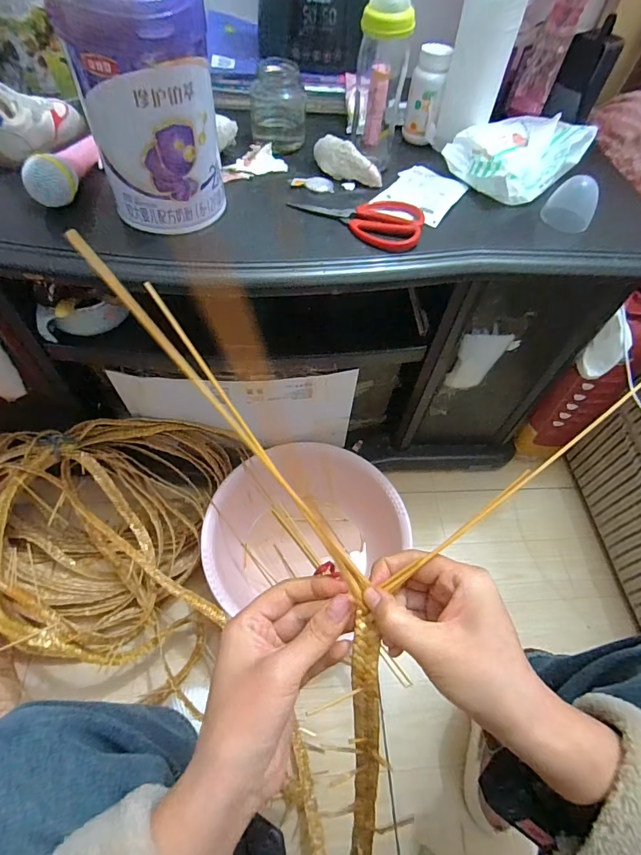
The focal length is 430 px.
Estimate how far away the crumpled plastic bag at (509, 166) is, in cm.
58.2
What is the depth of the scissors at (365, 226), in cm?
51.1
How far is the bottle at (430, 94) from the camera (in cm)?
58.5
